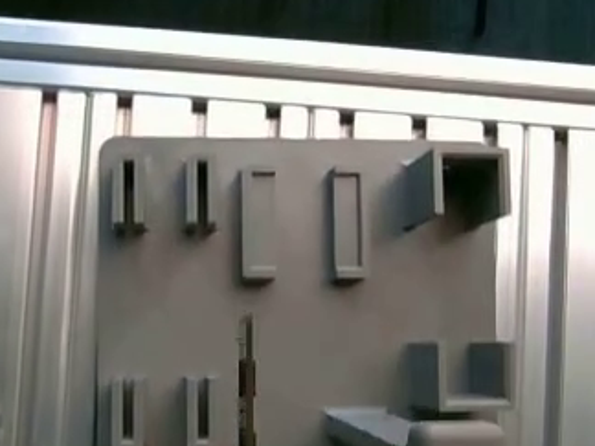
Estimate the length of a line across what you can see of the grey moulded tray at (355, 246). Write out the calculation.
True size ≈ 19.8 cm
Edges: (98, 352), (505, 352)
Apparent size = 505 - 98 = 407 px
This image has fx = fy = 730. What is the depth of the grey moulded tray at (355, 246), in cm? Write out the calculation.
Depth = focal length × true size / apparent size = 730 × 19.8 / 407 = 35.5 cm
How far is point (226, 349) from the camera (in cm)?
37.1
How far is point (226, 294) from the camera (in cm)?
37.2
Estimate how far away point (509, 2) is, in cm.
122.2
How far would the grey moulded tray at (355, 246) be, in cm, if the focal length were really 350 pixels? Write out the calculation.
Depth = focal length × true size / apparent size = 350 × 19.8 / 407 = 17.0 cm
